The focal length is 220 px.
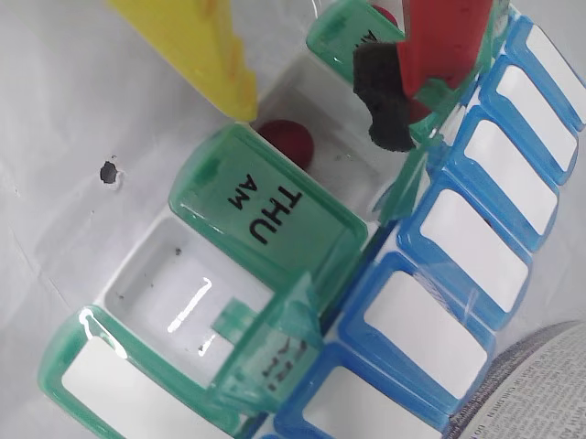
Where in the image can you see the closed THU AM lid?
[260,214]

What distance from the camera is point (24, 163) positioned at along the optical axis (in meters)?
0.16

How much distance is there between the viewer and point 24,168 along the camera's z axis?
0.525 feet
